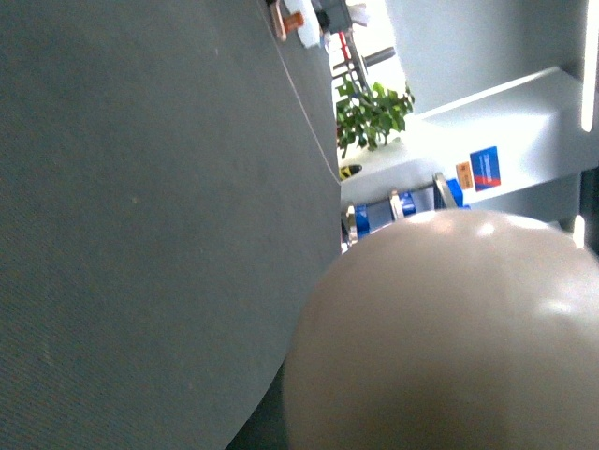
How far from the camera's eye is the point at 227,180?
0.55 m

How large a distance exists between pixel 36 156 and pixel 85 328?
4.95 inches

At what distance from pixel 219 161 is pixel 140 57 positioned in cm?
16.7

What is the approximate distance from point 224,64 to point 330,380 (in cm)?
67.6

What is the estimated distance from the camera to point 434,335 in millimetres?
69

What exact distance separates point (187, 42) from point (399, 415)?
1.947ft

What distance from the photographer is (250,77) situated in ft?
2.51

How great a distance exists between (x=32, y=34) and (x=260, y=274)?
0.39 m

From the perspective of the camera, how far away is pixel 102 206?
12.10 inches

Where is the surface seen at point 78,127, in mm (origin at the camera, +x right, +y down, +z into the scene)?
(-187, -88, 304)

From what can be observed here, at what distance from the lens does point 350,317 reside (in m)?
0.08

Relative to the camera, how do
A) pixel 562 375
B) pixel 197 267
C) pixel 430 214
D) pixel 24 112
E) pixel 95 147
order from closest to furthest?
pixel 562 375 → pixel 430 214 → pixel 24 112 → pixel 95 147 → pixel 197 267

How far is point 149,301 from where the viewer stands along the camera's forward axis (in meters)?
0.33

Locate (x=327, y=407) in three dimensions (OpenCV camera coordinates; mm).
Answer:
(4, 35, 76)

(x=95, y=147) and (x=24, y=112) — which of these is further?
(x=95, y=147)

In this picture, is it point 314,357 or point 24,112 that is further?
point 24,112

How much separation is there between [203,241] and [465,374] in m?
0.41

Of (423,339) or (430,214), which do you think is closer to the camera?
(423,339)

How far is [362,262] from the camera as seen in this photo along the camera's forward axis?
0.09 meters

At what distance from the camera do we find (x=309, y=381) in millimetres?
81

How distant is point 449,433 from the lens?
0.06m

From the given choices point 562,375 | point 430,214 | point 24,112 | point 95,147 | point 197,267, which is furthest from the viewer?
point 197,267

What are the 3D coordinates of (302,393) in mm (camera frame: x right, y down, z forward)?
(-1, 34, 81)
